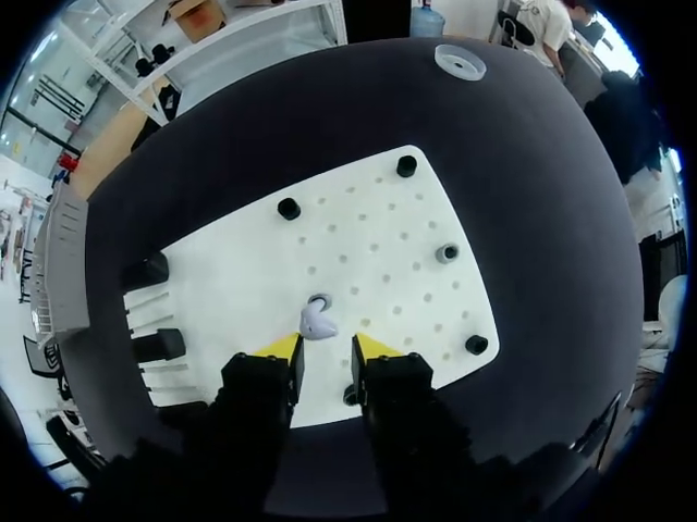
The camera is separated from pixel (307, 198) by 5.8 inches.
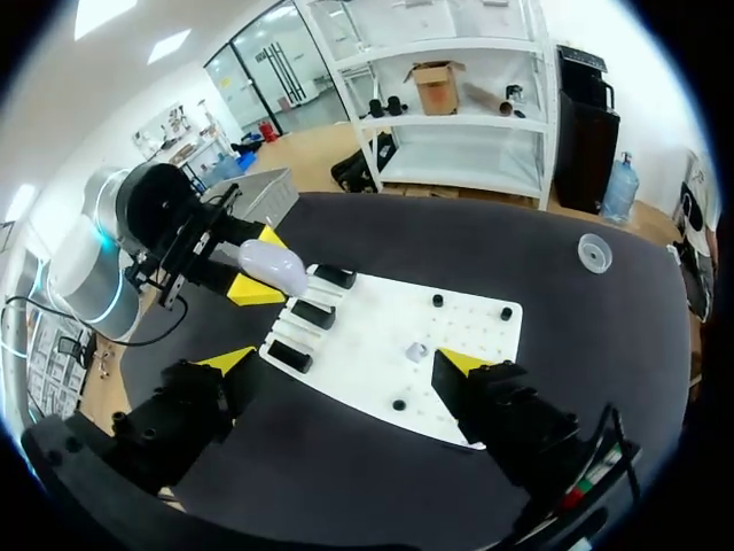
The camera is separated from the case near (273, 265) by 6.1 inches.
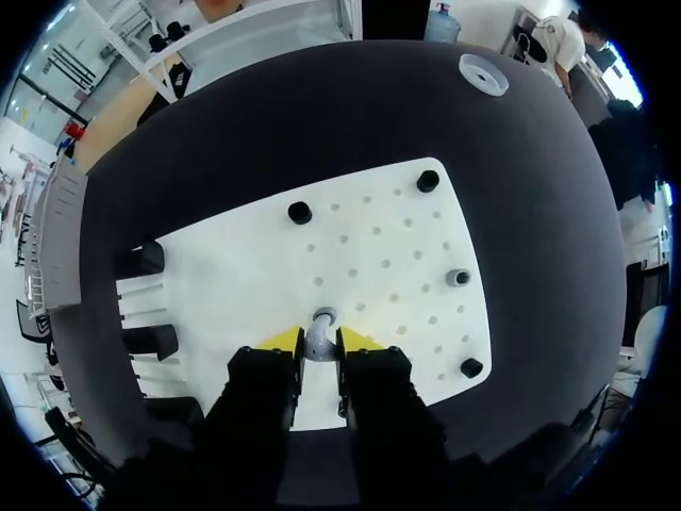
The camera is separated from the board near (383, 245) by 5.0 inches.
